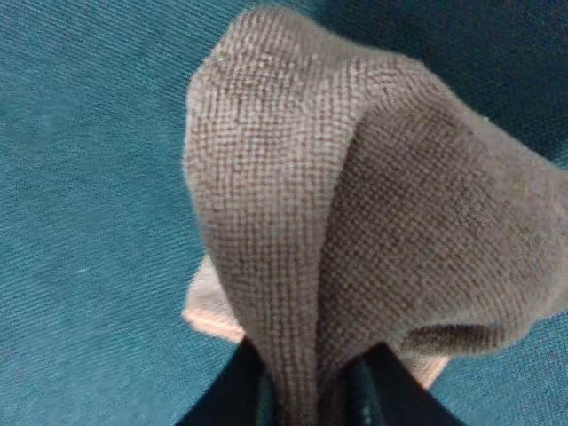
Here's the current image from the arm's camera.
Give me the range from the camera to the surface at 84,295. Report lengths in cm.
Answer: Roughly 21.6 cm.
